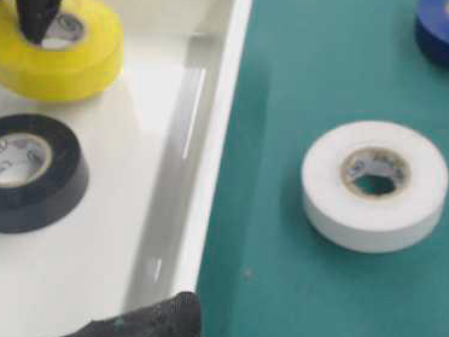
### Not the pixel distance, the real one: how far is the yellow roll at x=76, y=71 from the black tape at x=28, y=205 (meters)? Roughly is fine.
0.08

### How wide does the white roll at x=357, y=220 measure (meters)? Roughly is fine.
0.07

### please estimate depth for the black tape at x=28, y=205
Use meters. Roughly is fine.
0.38

